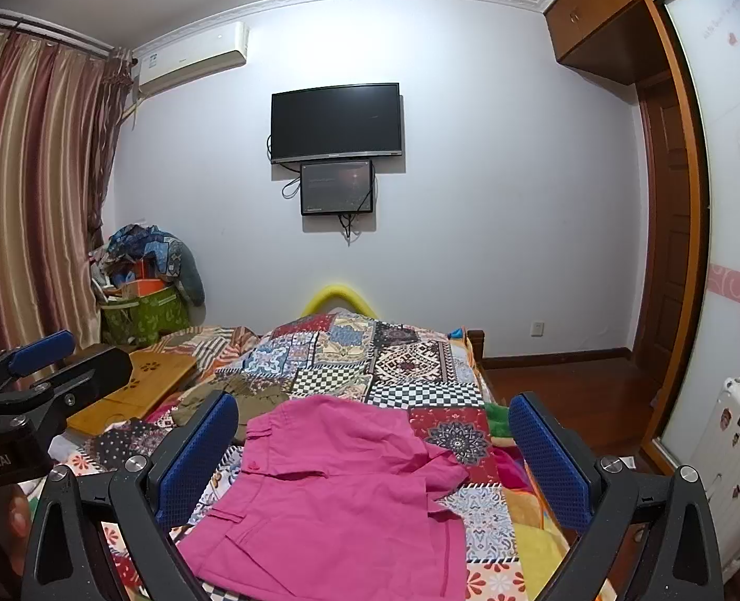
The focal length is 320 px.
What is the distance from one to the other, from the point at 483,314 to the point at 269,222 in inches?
54.30

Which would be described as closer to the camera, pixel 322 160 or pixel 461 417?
pixel 461 417

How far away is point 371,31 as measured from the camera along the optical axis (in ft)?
4.751

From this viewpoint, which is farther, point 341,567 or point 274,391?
point 274,391

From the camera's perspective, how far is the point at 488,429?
1.837 ft

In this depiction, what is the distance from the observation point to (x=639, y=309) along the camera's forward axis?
1704 mm

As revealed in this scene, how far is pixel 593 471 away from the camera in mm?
60

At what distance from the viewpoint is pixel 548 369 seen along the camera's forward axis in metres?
1.845

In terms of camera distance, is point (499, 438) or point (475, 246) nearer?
point (499, 438)

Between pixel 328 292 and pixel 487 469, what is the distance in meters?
1.485

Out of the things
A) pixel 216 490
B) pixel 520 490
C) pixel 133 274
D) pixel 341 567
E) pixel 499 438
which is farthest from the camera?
pixel 133 274

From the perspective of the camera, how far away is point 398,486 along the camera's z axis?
1.259ft

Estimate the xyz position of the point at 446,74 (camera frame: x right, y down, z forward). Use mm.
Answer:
(442, -1315, 1503)

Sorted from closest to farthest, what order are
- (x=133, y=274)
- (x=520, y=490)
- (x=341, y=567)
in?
(x=341, y=567) → (x=520, y=490) → (x=133, y=274)

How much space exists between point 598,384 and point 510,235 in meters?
1.077

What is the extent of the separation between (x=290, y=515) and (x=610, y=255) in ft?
7.411

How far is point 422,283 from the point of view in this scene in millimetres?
1835

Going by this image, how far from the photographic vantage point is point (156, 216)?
1.790 metres

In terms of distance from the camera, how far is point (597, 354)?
1.872 m

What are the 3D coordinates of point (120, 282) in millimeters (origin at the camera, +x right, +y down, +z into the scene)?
(-1508, -114, 1532)

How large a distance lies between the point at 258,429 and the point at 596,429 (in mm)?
1523

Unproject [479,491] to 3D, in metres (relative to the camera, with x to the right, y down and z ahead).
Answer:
(0.167, 0.291, 0.413)

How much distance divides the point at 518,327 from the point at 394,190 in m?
1.119
